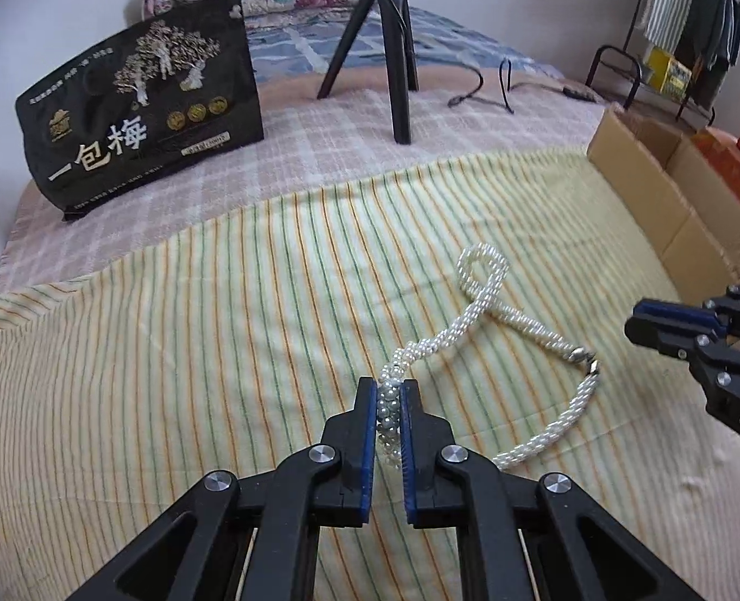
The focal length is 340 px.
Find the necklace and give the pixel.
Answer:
[485, 286]

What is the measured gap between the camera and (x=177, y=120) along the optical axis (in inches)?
8.84

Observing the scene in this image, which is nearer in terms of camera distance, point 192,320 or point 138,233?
point 192,320

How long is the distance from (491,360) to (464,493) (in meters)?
0.11

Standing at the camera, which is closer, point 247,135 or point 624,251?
point 624,251

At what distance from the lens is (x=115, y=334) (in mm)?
162

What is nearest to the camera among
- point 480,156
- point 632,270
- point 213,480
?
point 213,480

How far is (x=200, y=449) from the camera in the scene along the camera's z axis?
13.3 cm

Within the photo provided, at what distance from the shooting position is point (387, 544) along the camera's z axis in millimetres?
115

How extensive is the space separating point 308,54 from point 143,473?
0.66m

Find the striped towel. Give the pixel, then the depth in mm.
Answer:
(167,341), 163 mm

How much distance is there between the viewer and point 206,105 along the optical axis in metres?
0.23

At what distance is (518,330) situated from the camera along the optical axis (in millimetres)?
172

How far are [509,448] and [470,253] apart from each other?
117mm

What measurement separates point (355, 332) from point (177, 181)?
217 mm

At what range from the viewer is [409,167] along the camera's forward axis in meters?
0.25

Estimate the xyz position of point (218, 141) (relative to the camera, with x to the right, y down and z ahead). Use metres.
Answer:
(-0.139, -0.144, 0.258)

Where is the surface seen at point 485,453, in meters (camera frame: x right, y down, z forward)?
(0.053, 0.071, 0.137)

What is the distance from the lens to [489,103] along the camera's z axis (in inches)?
13.39
